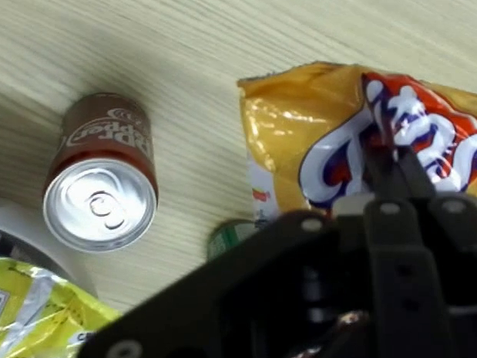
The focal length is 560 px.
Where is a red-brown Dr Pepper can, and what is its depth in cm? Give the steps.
Location: (99, 193)
Opposite edges: (52, 160), (156, 186)
Apparent size = √((156 - 52)² + (186 - 160)²) = 107 px
Real size ≈ 5.4 cm
Depth = focal length × real size / apparent size = 560 × 5.4 / 107 = 28.3 cm
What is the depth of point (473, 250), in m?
0.105
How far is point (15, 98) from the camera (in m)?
0.359
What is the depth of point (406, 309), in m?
0.088
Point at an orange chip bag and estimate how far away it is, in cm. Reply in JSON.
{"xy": [325, 108], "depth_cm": 17.2}
